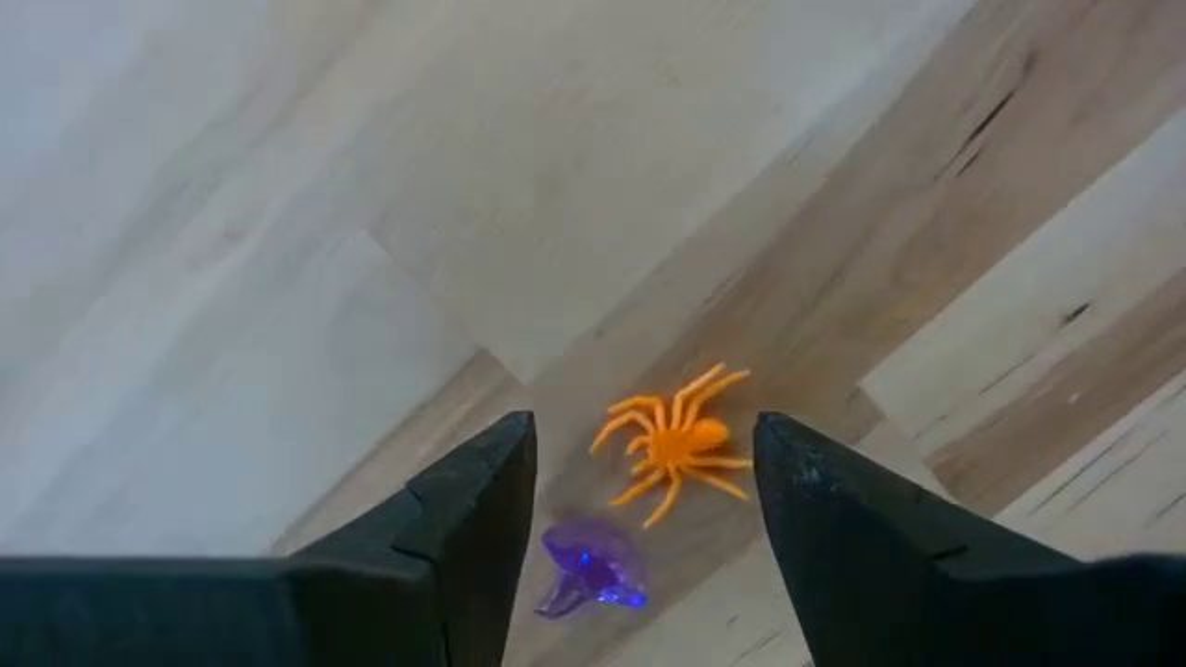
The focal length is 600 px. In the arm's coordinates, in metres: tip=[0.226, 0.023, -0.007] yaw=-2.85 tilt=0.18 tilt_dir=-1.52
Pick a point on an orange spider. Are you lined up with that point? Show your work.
Orange spider: pixel (677, 440)
Where the gripper would land: (649, 434)
Error right in the image ≈ 0.006 m
Error up in the image ≈ -0.002 m
Image right, in the arm's axes = (cos(yaw), sin(yaw)) = (cos(-2.85), sin(-2.85)) = (-0.958, -0.287)
Image up, in the arm's axes = (-sin(yaw), cos(yaw)) = (0.287, -0.958)
Move = error right × image right + error up × image up = 0.006 × (-0.958, -0.287) + (-0.002) × (0.287, -0.958) = (-0.006, 0.000) m
New position = tip + move = (0.226, 0.023) + (-0.006, 0.000) = (0.220, 0.023) m
Distance to move = √((-0.006)² + 0.000²) = 0.006 m
Lined up (within 0.02 m)? 0.006 < 0.02, so yes
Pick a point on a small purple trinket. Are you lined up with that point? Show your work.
Small purple trinket: pixel (592, 567)
Where the gripper would land: (649, 434)
Error right in the image ≈ -0.011 m
Error up in the image ≈ -0.029 m
Image right, in the arm's axes = (cos(yaw), sin(yaw)) = (cos(-2.85), sin(-2.85)) = (-0.958, -0.287)
Image up, in the arm's axes = (-sin(yaw), cos(yaw)) = (0.287, -0.958)
Move = error right × image right + error up × image up = -0.011 × (-0.958, -0.287) + (-0.029) × (0.287, -0.958) = (0.002, 0.031) m
New position = tip + move = (0.226, 0.023) + (0.002, 0.031) = (0.228, 0.054) m
Distance to move = √(0.002² + 0.031²) = 0.031 m
Lined up (within 0.02 m)? 0.031 ≥ 0.02, so no
